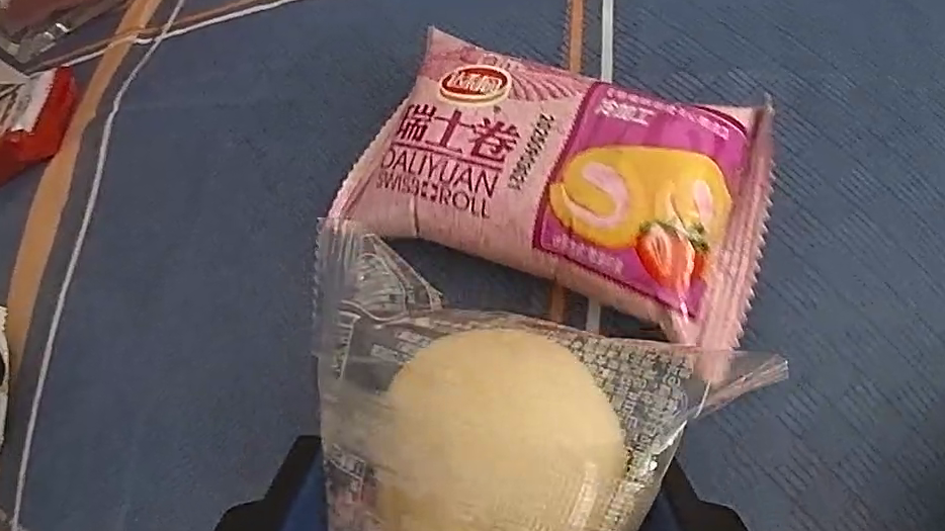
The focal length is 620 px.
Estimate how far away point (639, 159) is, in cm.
12.7
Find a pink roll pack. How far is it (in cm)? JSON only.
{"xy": [626, 197], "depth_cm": 12.6}
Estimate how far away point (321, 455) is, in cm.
10.7
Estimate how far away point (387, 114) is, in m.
0.190
